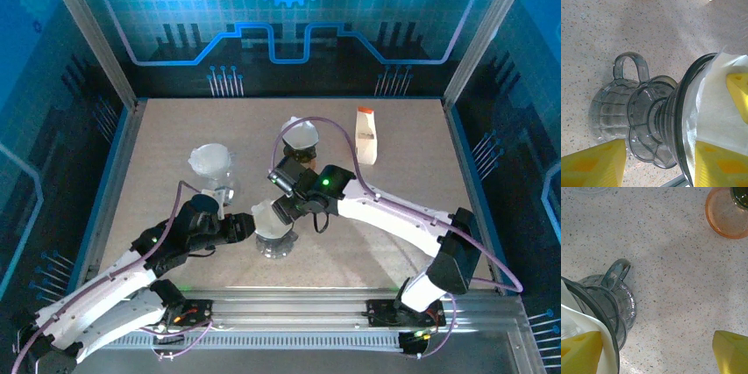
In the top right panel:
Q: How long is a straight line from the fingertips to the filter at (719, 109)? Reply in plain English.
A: Straight-line range from the fingertips to the filter at (719, 109): 8.9 centimetres.
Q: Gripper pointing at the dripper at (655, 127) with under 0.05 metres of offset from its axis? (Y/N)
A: Y
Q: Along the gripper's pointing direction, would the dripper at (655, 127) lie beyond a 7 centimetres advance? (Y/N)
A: N
